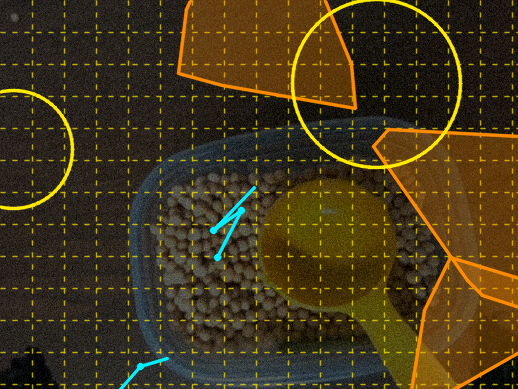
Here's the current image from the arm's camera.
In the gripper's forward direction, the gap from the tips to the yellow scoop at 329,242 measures 121 millimeters.
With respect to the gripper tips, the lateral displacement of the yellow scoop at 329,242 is 41 millimeters to the right.
